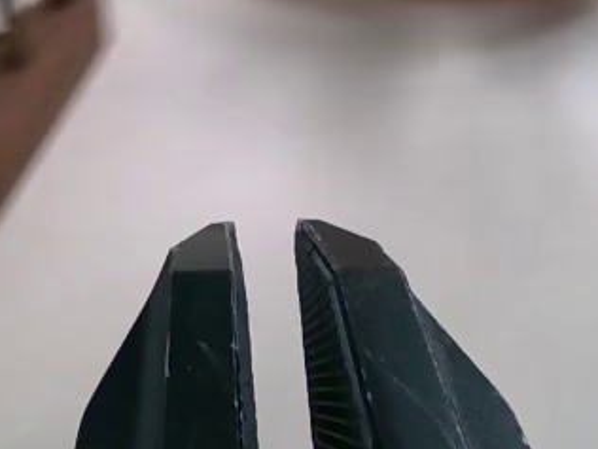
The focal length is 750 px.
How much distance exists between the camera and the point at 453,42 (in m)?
0.27

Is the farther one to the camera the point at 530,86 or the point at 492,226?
the point at 530,86

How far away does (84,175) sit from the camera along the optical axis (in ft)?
0.68

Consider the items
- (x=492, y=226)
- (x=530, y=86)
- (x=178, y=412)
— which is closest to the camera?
(x=178, y=412)

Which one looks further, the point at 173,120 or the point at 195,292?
the point at 173,120

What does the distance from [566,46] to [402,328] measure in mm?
229

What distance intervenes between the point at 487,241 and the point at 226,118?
8.4 centimetres

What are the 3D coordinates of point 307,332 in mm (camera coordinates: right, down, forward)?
(1, 13, 90)

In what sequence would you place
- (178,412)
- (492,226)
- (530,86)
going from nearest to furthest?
(178,412) → (492,226) → (530,86)

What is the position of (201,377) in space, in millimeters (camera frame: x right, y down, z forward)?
(-9, 14, 67)

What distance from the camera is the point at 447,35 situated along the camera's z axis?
274mm

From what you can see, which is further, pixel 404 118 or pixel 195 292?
pixel 404 118

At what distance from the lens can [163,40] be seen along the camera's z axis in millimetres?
257

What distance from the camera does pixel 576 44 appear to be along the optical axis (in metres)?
0.28

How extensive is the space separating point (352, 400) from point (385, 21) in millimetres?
228

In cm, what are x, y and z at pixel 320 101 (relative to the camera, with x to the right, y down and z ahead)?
(0.6, -3.9, 23.9)

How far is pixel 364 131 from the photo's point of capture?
0.756 feet

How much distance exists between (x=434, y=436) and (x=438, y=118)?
0.18 m

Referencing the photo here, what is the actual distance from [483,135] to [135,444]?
0.19m

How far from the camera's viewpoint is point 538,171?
0.740 ft

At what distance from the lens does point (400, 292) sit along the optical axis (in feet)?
0.26

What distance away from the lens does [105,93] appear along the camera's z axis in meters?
0.23
